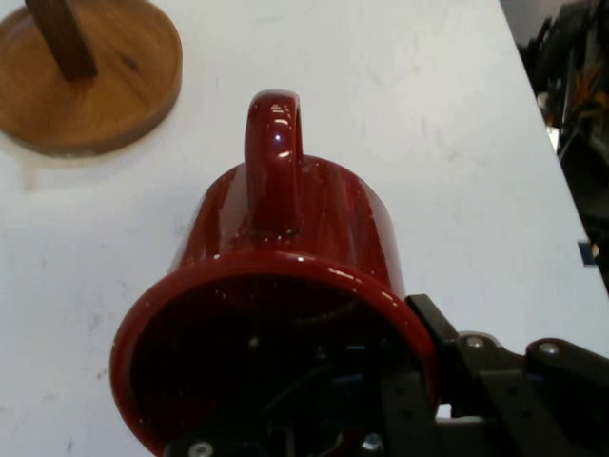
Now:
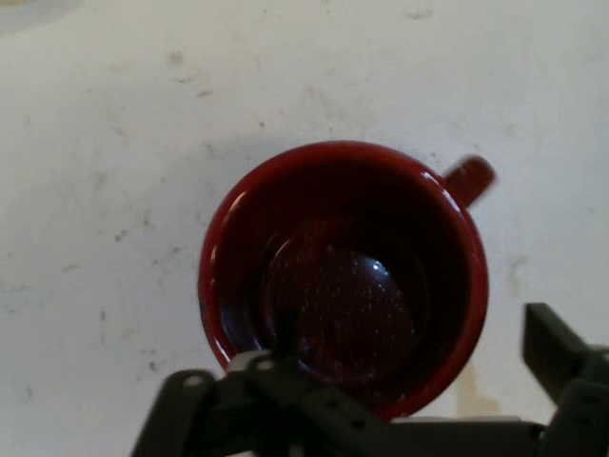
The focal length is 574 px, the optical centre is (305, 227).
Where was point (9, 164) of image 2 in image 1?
[16, 300]
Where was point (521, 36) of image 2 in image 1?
[468, 252]
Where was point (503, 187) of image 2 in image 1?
hidden
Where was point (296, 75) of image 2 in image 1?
hidden
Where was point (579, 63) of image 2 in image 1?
[513, 280]
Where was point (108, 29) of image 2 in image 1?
[129, 198]
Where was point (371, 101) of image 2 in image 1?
hidden
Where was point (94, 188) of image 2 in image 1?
[88, 331]
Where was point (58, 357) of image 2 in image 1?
out of view
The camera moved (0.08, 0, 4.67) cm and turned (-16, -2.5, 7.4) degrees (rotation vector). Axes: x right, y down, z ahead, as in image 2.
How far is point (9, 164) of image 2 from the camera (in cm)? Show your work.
Match in image 1: (16, 300)
Lens distortion: small
Corrected for the turn = (16, 300) rotated by (16, 2.5, -7.4) degrees = (49, 174)
Parallax in x = 49 − 9 = 40 px
Pixels from centre = 49 − 305 = -256 px
Depth = (focal length × move right − pixels from centre × move ahead) ÷ parallax = (574 × 0.08 − (-256) × 4.67) ÷ 40 = (45.92 − (-1195.52)) ÷ 40 = 1241.44 ÷ 40 = 31.0 cm
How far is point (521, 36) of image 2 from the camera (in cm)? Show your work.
Match in image 1: (468, 252)
Lens distortion: small
Corrected for the turn = (468, 252) rotated by (16, 2.5, -7.4) degrees = (493, 64)
Parallax in x = 493 − 521 = -28 px
Pixels from centre = 493 − 305 = 188 px
Depth = (focal length × move right − pixels from centre × move ahead) ÷ parallax = (574 × 0.08 − 188 × 4.67) ÷ (-28) = (45.92 − 877.96) ÷ (-28) = -832.04 ÷ (-28) = 29.7 cm
